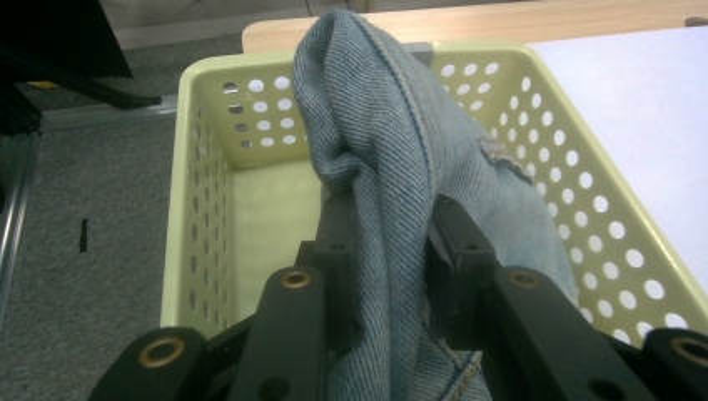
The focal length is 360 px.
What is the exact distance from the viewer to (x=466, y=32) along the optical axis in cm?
39.8

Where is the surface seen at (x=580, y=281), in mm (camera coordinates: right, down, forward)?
(124, 44, 198)

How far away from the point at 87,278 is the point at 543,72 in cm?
104.5

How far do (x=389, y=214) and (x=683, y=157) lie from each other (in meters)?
0.344

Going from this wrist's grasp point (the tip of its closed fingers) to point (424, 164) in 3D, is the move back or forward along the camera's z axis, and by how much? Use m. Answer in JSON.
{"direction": "back", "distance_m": 0.026}

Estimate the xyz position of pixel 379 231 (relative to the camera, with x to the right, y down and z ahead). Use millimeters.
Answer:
(6, 8, 90)

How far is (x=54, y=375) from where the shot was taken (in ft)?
2.550

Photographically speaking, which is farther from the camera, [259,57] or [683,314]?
[259,57]

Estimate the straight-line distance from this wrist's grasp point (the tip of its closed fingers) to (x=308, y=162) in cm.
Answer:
16.6

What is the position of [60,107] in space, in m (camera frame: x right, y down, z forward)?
(-0.902, -0.286, 1.104)

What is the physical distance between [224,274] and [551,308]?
0.175 meters

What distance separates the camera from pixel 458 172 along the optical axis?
0.109m

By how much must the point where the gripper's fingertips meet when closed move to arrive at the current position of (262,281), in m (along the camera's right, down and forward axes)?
(-0.066, 0.043, 0.111)

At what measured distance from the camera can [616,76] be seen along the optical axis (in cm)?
34.8

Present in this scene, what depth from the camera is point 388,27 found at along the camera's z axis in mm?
391

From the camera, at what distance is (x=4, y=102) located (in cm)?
97.5

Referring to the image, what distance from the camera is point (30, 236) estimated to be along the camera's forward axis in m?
0.915

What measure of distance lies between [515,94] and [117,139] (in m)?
1.170

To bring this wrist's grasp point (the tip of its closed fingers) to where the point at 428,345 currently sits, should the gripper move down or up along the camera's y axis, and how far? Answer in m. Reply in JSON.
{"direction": "down", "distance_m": 0.028}

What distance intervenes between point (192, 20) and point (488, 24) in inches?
52.34

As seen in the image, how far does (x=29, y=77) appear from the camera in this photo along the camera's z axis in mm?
984

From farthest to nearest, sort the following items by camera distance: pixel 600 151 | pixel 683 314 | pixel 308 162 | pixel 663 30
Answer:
pixel 663 30
pixel 308 162
pixel 600 151
pixel 683 314

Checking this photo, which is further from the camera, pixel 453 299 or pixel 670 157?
pixel 670 157

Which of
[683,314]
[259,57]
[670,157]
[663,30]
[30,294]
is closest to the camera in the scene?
[683,314]

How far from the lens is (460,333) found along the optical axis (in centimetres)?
7.6

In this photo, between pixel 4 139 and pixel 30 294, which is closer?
pixel 30 294

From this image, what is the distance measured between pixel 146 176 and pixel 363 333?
1114 mm
